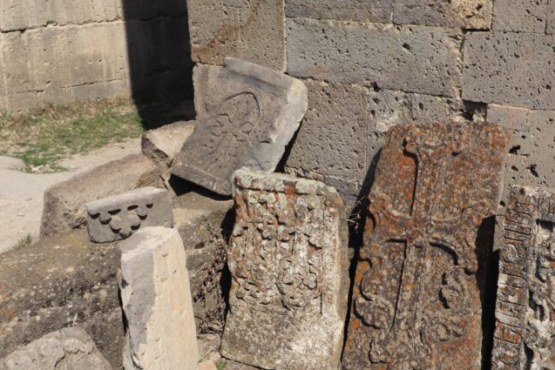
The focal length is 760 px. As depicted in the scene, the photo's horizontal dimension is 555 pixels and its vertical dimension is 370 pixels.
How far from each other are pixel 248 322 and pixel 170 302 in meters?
0.53

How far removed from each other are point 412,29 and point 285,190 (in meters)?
1.22

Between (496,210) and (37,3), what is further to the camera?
(37,3)

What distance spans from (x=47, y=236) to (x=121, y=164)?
0.66 meters

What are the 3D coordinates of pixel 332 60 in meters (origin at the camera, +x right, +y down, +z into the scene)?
(0.34, -0.77, 4.72)

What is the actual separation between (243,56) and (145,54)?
475 cm

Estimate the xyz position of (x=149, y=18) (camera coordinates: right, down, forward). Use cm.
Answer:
(-158, -205, 961)

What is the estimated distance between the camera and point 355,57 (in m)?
4.61

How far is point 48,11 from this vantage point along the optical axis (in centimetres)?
863

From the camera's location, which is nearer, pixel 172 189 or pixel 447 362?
pixel 447 362

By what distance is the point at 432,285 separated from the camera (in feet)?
12.1

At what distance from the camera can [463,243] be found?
11.8ft

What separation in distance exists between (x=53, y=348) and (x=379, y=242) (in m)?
1.67

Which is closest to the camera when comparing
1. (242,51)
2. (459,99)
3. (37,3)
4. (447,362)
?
(447,362)

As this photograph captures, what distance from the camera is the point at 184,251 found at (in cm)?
408

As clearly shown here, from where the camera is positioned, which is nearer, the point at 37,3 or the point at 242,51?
the point at 242,51

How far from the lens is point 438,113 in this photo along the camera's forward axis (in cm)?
433

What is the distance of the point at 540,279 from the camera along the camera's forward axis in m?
3.25

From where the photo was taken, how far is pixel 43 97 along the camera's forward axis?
8.83m

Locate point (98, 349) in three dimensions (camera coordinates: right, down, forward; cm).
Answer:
(-92, 85, 393)

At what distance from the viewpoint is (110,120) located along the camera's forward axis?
8.74 metres

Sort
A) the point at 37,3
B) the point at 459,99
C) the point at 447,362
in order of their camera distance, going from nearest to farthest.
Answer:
the point at 447,362 → the point at 459,99 → the point at 37,3

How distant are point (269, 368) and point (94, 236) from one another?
46.3 inches
